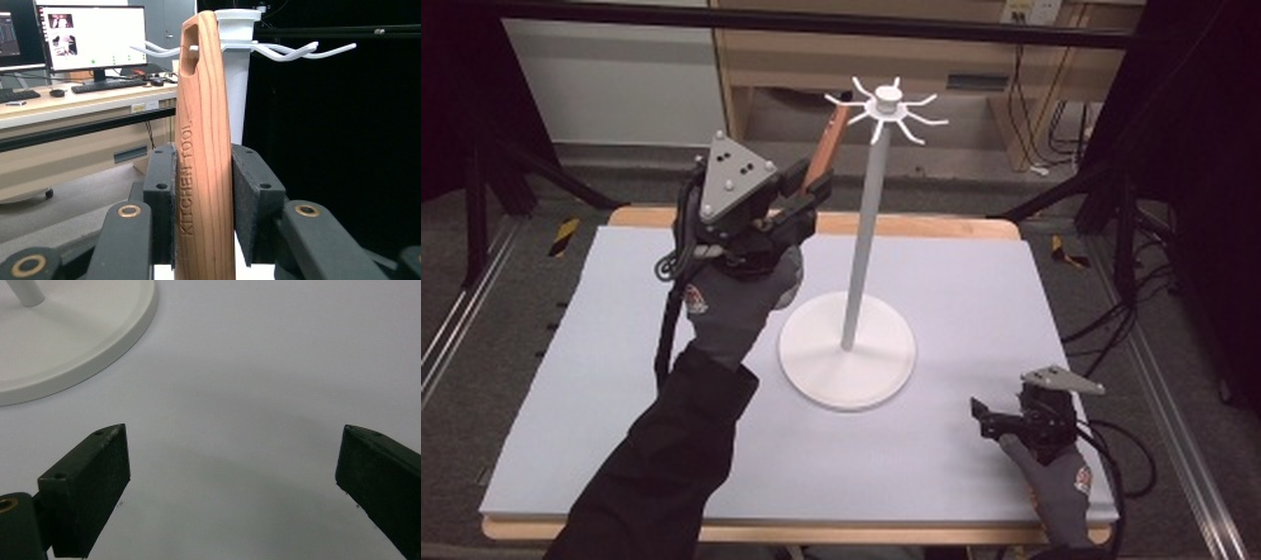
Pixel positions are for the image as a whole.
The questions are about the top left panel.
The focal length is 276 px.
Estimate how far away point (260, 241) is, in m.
0.078
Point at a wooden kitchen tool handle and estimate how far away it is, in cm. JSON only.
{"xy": [202, 157], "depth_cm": 9.2}
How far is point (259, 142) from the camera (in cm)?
149.3
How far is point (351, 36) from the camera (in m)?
0.985
